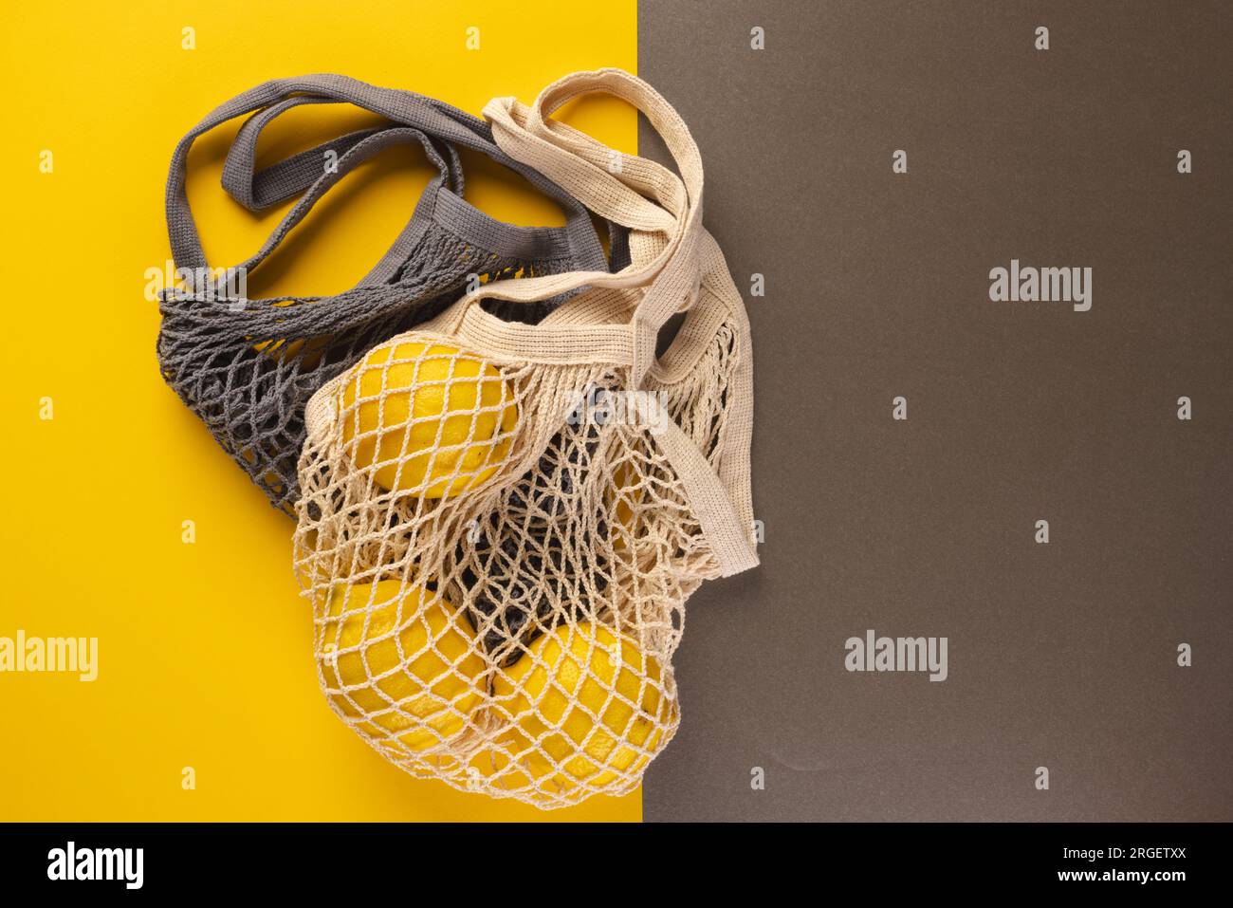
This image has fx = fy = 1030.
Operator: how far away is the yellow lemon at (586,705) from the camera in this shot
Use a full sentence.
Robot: The depth at the yellow lemon at (586,705) is 47.8 centimetres.
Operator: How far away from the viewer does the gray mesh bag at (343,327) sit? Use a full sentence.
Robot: Relative to the camera, the gray mesh bag at (343,327) sits at a depth of 50.2 centimetres.
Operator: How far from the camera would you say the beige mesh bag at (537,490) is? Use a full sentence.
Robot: The camera sees the beige mesh bag at (537,490) at a depth of 51.1 centimetres.
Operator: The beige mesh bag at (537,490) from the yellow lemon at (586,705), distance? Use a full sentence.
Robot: The beige mesh bag at (537,490) and the yellow lemon at (586,705) are 10.7 centimetres apart.
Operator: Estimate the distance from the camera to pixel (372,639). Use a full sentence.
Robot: Measured from the camera, pixel (372,639) is 46.8 centimetres away.
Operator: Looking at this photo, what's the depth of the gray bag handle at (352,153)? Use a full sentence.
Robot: The z-distance from the camera to the gray bag handle at (352,153) is 52.3 centimetres.
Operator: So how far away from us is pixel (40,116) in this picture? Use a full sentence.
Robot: The image puts pixel (40,116) at a depth of 53.7 centimetres.
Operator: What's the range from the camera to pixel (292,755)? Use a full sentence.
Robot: The depth of pixel (292,755) is 55.1 centimetres.
